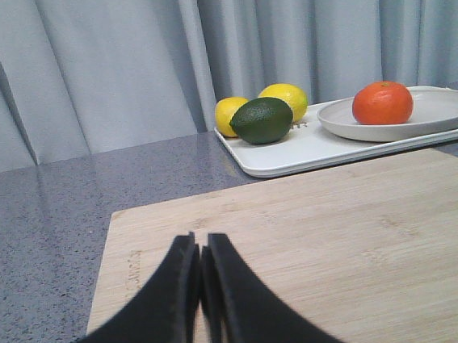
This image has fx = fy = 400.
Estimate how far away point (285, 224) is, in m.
0.304
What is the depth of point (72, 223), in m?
0.414
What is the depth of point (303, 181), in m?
0.380
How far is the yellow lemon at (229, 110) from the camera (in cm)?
60.5
